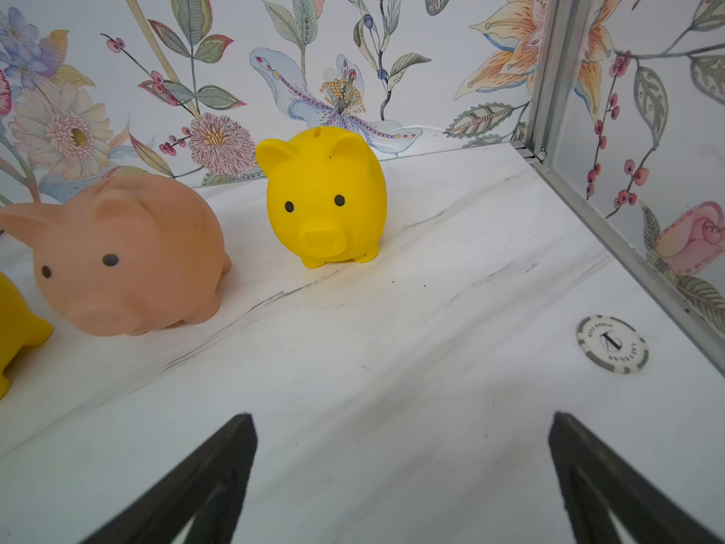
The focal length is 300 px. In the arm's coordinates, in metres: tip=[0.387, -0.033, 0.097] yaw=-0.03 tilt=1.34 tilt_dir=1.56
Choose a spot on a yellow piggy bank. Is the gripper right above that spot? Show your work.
Yellow piggy bank: at (326, 184)
Going straight down, the gripper lands at: (416, 514)
Offset right in the picture ≈ -0.054 m
Offset up in the picture ≈ 0.157 m
Picture right, in the arm's axes = (cos(yaw), sin(yaw)) = (cos(-0.03), sin(-0.03)) = (1.000, -0.030)
Picture up, in the arm's axes = (-sin(yaw), cos(yaw)) = (0.030, 1.000)
Move = offset right × picture right + offset up × picture up = -0.054 × (1.000, -0.030) + 0.157 × (0.030, 1.000) = (-0.049, 0.159) m
Target = tip + move = (0.387, -0.033) + (-0.049, 0.159) = (0.338, 0.126) m
Length of the move = √((-0.049)² + 0.159²) = 0.166 m
Lined up (within 0.02 m)? 0.166 ≥ 0.02, so no
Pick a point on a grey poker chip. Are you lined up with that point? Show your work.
Grey poker chip: at (614, 344)
Going straight down, the gripper lands at: (416, 514)
Offset right in the picture ≈ 0.136 m
Offset up in the picture ≈ 0.083 m
Picture right, in the arm's axes = (cos(yaw), sin(yaw)) = (cos(-0.03), sin(-0.03)) = (1.000, -0.030)
Picture up, in the arm's axes = (-sin(yaw), cos(yaw)) = (0.030, 1.000)
Move = offset right × picture right + offset up × picture up = 0.136 × (1.000, -0.030) + 0.083 × (0.030, 1.000) = (0.138, 0.079) m
Target = tip + move = (0.387, -0.033) + (0.138, 0.079) = (0.525, 0.046) m
Length of the move = √(0.138² + 0.079²) = 0.159 m
Lined up (within 0.02 m)? 0.159 ≥ 0.02, so no
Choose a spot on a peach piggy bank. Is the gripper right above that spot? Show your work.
Peach piggy bank: at (130, 259)
Going straight down, the gripper lands at: (416, 514)
Offset right in the picture ≈ -0.167 m
Offset up in the picture ≈ 0.101 m
Picture right, in the arm's axes = (cos(yaw), sin(yaw)) = (cos(-0.03), sin(-0.03)) = (1.000, -0.030)
Picture up, in the arm's axes = (-sin(yaw), cos(yaw)) = (0.030, 1.000)
Move = offset right × picture right + offset up × picture up = -0.167 × (1.000, -0.030) + 0.101 × (0.030, 1.000) = (-0.164, 0.106) m
Target = tip + move = (0.387, -0.033) + (-0.164, 0.106) = (0.223, 0.073) m
Length of the move = √((-0.164)² + 0.106²) = 0.195 m
Lined up (within 0.02 m)? 0.195 ≥ 0.02, so no
